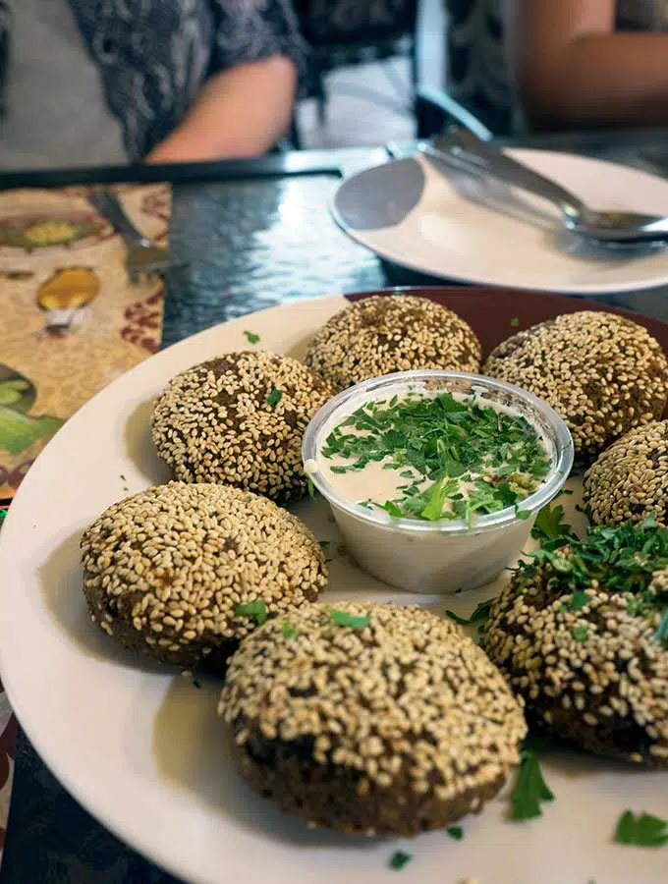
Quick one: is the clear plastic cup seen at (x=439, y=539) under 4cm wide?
nope
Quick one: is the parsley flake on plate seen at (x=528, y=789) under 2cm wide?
yep
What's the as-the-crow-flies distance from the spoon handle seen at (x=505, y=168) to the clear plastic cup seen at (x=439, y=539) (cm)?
I get 22.4cm.
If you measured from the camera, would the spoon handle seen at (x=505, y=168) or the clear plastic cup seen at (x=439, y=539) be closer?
the clear plastic cup
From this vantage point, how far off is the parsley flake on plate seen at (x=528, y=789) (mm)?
About 288mm from the camera.
